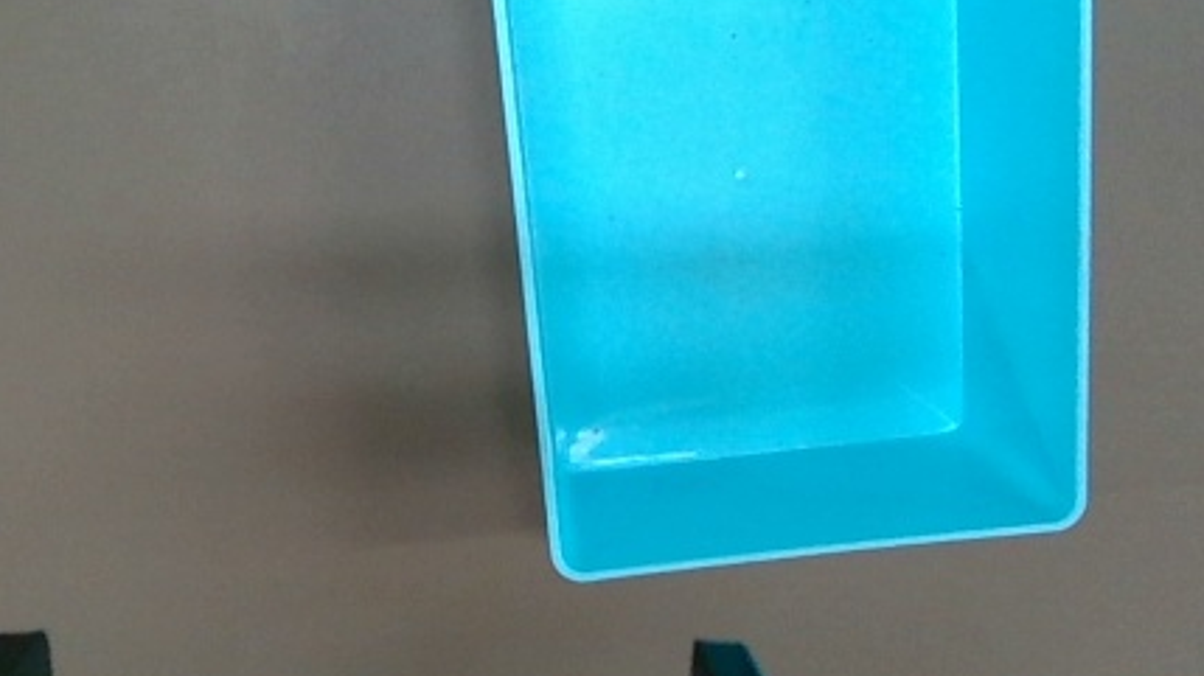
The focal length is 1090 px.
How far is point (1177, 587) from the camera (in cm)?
59.4
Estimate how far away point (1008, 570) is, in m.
0.593
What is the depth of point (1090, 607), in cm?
59.7
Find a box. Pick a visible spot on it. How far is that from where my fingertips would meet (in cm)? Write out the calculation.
Where the fingertips would meet: at (381, 668), depth ~ 16.4 cm
Box: at (1022, 158), depth ~ 49.1 cm
Forward = object depth - fingertip depth = 49.1 - 16.4 = 32.7 cm
Right of the fingertips ~ 27.0 cm
Down from the fingertips ~ -11.2 cm
Straight-line distance = sqrt(forward**2 + right**2 + down**2) = sqrt(32.7**2 + 27.0**2 + (-11.2)**2) = 43.9 cm
